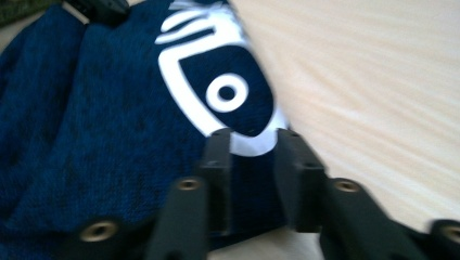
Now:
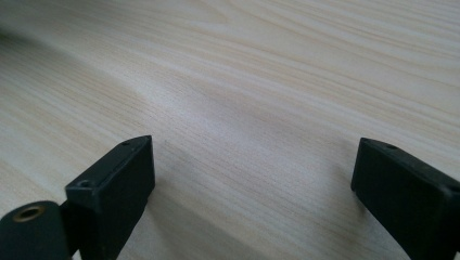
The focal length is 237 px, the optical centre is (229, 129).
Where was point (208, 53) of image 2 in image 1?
[345, 137]
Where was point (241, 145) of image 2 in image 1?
hidden
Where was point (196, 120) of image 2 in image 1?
hidden
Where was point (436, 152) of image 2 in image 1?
out of view
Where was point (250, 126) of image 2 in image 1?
hidden
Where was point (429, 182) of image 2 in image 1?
on the gripper
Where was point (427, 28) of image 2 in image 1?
out of view
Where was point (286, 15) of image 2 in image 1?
[421, 107]
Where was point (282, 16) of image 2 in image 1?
[416, 108]
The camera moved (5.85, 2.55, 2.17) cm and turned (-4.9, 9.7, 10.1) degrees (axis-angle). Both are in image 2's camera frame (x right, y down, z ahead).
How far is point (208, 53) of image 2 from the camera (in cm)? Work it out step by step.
In image 1: (345, 137)
Lens distortion: small
With the camera's turn undone = (345, 137) rotated by (4.9, -9.7, -10.1) degrees = (297, 101)
Parallax in x = 297 - 208 = 89 px
Pixels from centre = 297 - 229 = 68 px
Depth = (focal length · move right - pixels from centre · move ahead) / parallax = (237 · 5.85 - 68 · 2.17) / 89 = (1386.45 - 147.56) / 89 = 1238.89 / 89 = 13.9 cm
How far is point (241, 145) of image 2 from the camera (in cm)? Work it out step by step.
In image 1: hidden, so can't triangulate
Estimated depth ≈ 11.1 cm
